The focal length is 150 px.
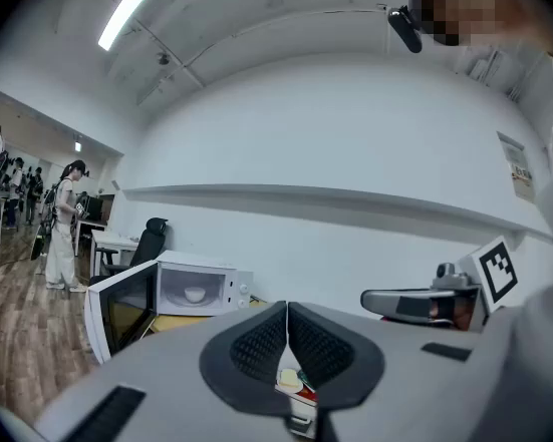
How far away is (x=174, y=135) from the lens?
1.67 m

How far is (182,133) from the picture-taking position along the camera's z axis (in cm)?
157.4

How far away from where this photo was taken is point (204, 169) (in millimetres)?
1208

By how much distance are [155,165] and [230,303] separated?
206.8 cm

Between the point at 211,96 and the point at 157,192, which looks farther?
the point at 157,192

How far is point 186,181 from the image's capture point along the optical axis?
127.7cm

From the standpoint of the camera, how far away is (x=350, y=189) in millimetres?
735

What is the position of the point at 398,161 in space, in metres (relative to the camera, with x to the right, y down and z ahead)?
(0.659, -0.332, 0.651)

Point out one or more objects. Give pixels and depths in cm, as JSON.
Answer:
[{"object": "bowl", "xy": [197, 295], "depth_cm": 66.8}]

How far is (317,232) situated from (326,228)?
0.06 metres

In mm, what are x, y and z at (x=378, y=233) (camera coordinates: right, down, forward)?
(599, 67, 774)

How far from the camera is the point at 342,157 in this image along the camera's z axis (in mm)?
775

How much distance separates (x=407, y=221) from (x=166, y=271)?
51.63 inches

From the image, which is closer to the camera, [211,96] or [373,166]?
[373,166]

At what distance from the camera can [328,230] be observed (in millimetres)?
893

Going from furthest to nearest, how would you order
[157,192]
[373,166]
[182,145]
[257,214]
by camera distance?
[157,192] → [182,145] → [257,214] → [373,166]

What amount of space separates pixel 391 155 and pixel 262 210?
0.90m

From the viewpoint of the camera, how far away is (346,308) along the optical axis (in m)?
0.76
